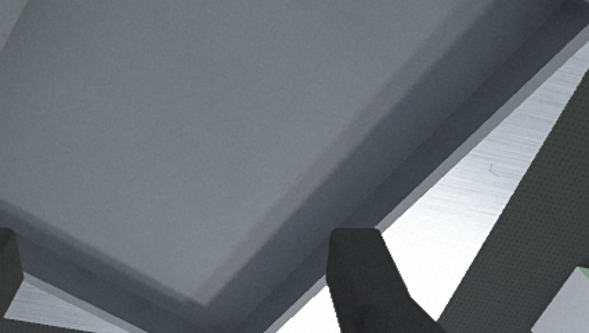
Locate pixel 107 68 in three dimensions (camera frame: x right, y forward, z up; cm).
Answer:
(-10.3, 27.6, 5.4)

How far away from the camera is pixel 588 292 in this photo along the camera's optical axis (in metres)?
1.589

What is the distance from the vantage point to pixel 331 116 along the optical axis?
1.013 feet

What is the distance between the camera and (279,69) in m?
0.291

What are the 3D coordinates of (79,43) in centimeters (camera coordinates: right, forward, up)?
(-11.5, 26.8, 6.6)

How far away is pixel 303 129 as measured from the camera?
0.310 metres

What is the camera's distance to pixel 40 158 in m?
0.296

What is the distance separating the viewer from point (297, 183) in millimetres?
327

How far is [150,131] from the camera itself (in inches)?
11.72

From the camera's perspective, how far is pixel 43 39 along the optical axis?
26.4 centimetres

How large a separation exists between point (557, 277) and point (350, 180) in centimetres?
154.9

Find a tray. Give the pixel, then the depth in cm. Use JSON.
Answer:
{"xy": [241, 73], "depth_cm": 28.9}
